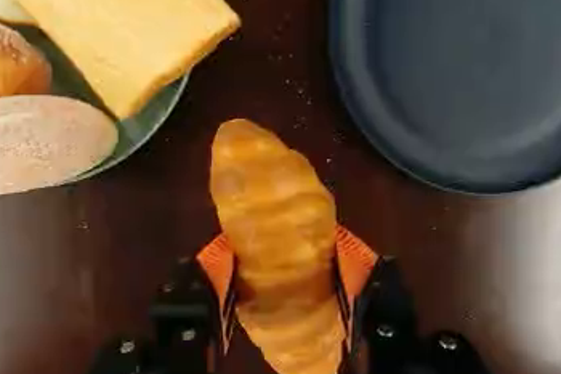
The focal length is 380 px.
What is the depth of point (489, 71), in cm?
30.9
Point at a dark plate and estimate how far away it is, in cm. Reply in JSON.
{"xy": [488, 24], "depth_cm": 30.6}
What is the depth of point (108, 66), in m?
0.263
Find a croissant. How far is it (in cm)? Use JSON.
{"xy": [274, 249], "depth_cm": 15.9}
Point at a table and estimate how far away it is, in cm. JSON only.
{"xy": [447, 296], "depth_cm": 32.9}
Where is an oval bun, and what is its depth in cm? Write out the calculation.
Position in the image: (26, 145)
Endpoints: (20, 95), (31, 190)
Size in the image = sqrt((31 - 20)**2 + (190 - 95)**2) = 96 px
Real size ~ 6.2 cm
Distance from the camera = focal length * real size / size in the image = 380 * 6.2 / 96 = 24.5 cm
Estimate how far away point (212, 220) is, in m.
0.312
